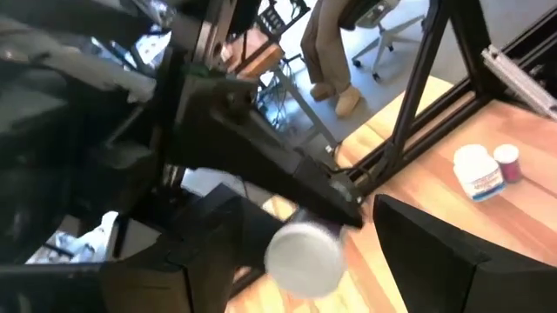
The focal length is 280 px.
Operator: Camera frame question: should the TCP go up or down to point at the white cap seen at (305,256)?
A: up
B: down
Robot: B: down
